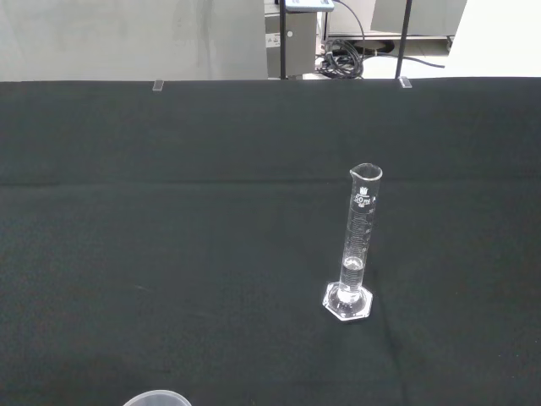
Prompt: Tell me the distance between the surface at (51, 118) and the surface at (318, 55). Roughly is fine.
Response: approx. 183 cm

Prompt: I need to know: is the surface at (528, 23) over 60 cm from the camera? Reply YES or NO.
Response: YES

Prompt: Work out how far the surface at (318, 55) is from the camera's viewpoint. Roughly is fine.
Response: approx. 255 cm

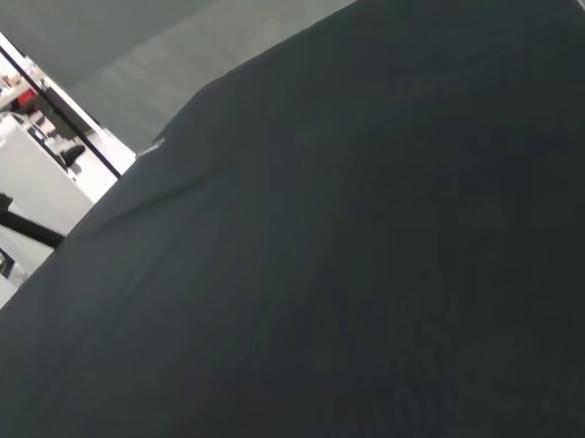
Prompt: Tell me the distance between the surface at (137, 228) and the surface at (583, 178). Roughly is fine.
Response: approx. 44 cm

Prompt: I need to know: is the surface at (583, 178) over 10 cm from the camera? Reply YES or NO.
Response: YES

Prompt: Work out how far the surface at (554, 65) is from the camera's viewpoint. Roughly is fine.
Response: approx. 39 cm

